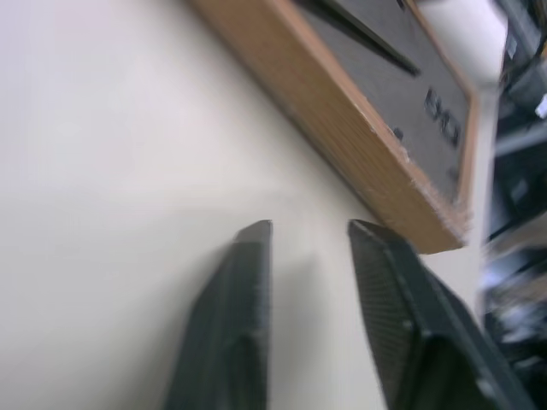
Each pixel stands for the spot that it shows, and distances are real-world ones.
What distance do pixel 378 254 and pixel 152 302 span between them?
0.054m

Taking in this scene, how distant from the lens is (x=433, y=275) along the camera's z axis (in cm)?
6.8

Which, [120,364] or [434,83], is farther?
[434,83]

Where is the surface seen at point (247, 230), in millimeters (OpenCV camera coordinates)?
(-6, 6, 83)

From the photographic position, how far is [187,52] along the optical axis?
0.357 ft

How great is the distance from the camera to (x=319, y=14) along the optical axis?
12.2 cm

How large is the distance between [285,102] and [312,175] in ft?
0.090

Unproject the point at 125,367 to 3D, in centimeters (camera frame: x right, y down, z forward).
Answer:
(-3.3, 3.6, 7.4)

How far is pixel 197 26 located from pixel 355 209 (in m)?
0.086

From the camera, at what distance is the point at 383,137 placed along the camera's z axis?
112 millimetres

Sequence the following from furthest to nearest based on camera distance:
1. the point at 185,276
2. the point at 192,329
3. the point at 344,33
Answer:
the point at 344,33
the point at 185,276
the point at 192,329

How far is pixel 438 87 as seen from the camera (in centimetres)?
18.3

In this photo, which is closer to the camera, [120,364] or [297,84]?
[120,364]

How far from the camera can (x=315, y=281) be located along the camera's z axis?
4.18 inches

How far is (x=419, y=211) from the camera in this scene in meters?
0.118

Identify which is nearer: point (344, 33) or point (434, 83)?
point (344, 33)

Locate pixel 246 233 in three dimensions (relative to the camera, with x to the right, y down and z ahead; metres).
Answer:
(-0.006, 0.007, 0.081)

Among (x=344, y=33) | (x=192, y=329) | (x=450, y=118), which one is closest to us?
(x=192, y=329)

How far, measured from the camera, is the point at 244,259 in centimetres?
7.1

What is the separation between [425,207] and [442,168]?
0.114 feet

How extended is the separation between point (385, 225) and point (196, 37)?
0.095 metres

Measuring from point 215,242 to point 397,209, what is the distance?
69mm

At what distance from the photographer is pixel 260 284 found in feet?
0.213
